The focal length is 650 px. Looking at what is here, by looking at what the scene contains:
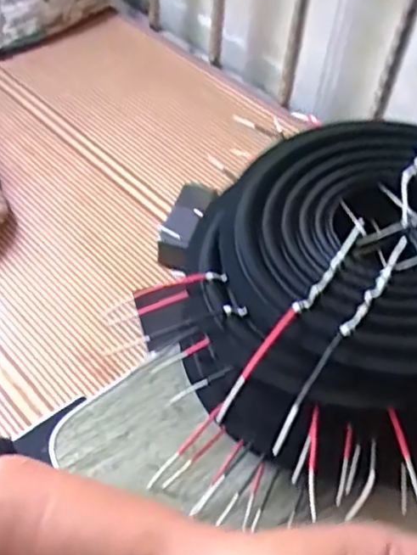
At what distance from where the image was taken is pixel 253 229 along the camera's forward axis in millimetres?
378

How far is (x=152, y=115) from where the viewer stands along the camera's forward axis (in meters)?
1.294

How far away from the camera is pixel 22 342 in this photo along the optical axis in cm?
92.8

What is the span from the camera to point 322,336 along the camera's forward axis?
333 mm

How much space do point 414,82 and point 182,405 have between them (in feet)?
2.502

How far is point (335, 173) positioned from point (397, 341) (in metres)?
0.120

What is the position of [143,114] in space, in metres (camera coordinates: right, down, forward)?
(-0.130, -0.304, 1.290)

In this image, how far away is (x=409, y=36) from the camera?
96.6 cm

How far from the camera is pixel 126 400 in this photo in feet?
1.406

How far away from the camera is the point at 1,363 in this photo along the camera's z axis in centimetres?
85.3

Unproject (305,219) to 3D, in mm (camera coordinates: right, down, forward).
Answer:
(53, -31, 386)

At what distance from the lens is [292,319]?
13.32 inches

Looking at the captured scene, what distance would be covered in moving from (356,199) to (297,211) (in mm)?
40

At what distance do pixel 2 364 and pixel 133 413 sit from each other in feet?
1.592

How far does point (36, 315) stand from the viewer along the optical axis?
0.951 m

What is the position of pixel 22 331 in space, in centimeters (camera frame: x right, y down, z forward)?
(-27.7, 8.0, 94.1)
